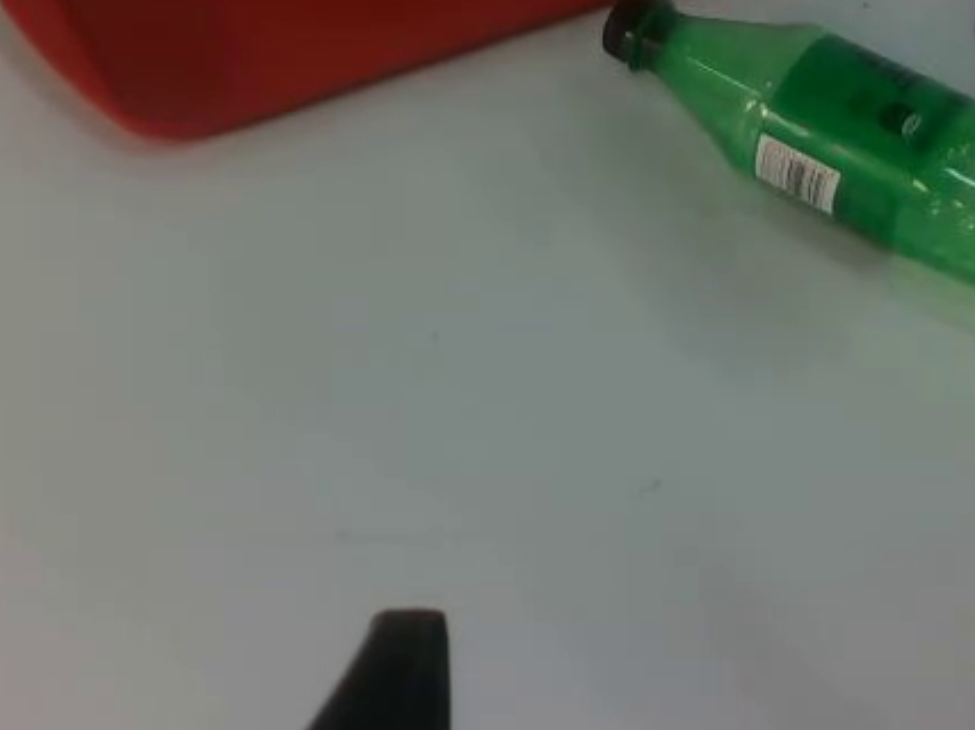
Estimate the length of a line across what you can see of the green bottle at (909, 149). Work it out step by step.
Actual span ≈ 5.9 cm
Opposite edges: (867, 236), (942, 85)
Apparent span = sqrt((942 - 867)^2 + (236 - 85)^2) = 169 px
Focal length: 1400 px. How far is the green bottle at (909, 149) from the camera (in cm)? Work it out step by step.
Distance = focal length * actual span / apparent span = 1400 * 5.9 / 169 = 48.9 cm
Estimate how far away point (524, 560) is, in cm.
44.7
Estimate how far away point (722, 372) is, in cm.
49.3
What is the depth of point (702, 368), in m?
0.495
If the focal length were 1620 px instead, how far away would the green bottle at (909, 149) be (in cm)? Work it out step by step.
Distance = focal length * actual span / apparent span = 1620 * 5.9 / 169 = 56.6 cm
